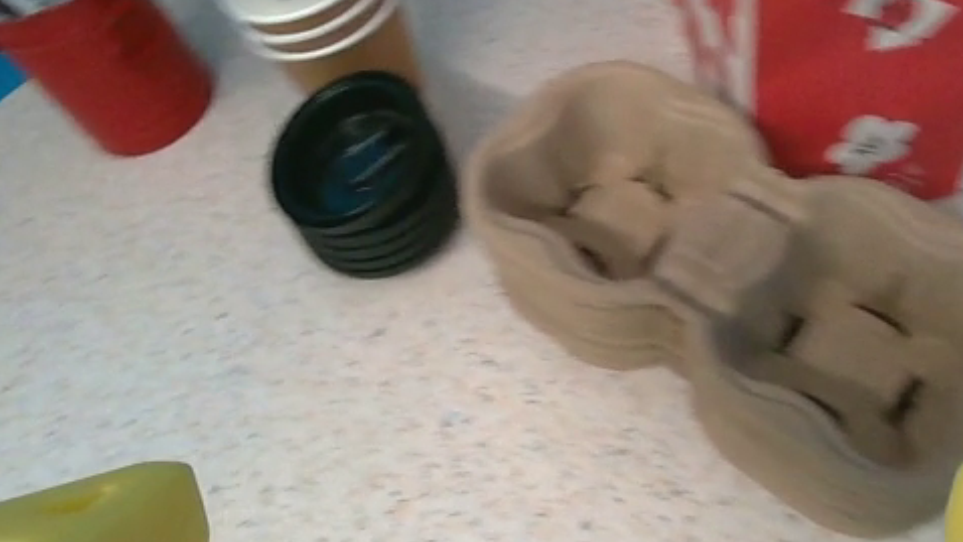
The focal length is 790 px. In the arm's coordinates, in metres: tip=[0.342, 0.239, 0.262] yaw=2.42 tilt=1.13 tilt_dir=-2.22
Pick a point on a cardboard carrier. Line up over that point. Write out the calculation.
Cardboard carrier: pixel (760, 291)
Where the gripper would land: below the image
Error right in the image ≈ 0.044 m
Error up in the image ≈ 0.120 m
Image right, in the arm's axes = (cos(yaw), sin(yaw)) = (cos(2.42), sin(2.42)) = (-0.751, 0.661)
Image up, in the arm's axes = (-sin(yaw), cos(yaw)) = (-0.661, -0.751)
Move = error right · image right + error up · image up = 0.044 · (-0.751, 0.661) + 0.120 · (-0.661, -0.751) = (-0.112, -0.061) m
New position = tip + move = (0.342, 0.239) + (-0.112, -0.061) = (0.230, 0.178) m
Distance to move = √((-0.112)² + (-0.061)²) = 0.128 m
Lined up before the move (within 0.02 m)? 0.128 ≥ 0.02, so no
